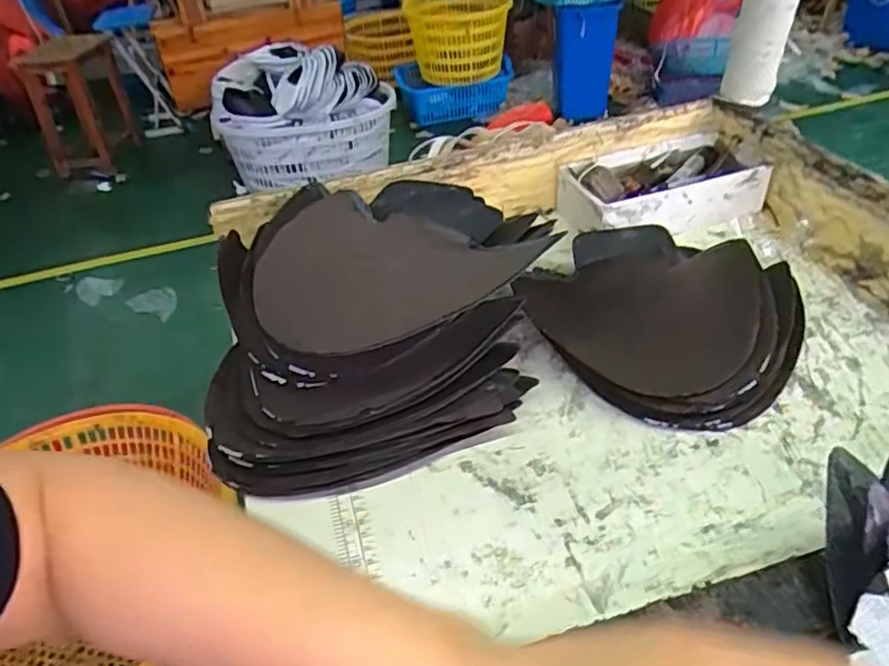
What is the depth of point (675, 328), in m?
0.51
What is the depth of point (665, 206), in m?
0.64
